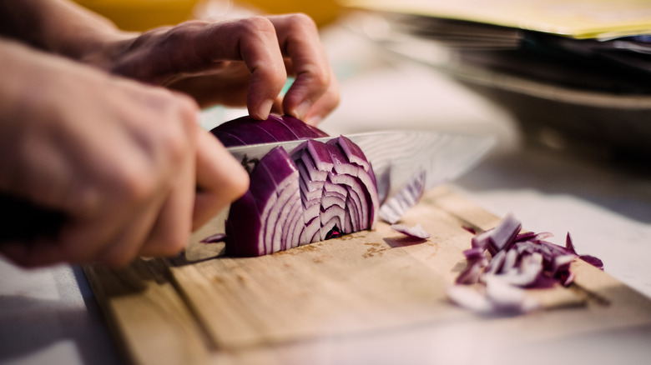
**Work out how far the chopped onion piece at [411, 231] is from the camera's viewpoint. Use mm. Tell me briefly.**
Approximately 381 millimeters.

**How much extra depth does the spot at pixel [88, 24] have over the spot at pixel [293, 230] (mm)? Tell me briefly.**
110 millimeters.

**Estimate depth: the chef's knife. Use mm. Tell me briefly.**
It's about 423 millimeters away.

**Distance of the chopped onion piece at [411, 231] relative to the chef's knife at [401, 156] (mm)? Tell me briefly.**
Roughly 58 millimeters.

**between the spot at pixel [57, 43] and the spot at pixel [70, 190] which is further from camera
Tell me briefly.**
The spot at pixel [57, 43] is farther.

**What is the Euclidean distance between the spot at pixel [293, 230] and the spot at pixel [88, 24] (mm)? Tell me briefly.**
That's roughly 212 millimeters.

